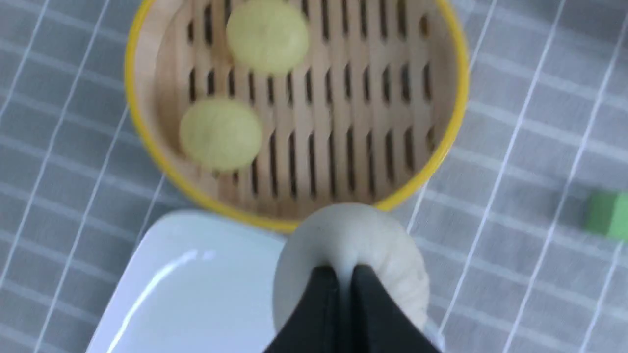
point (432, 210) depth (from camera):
34.4cm
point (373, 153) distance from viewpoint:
31.8cm
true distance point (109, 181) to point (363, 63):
22.8cm
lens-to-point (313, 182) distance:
32.2cm
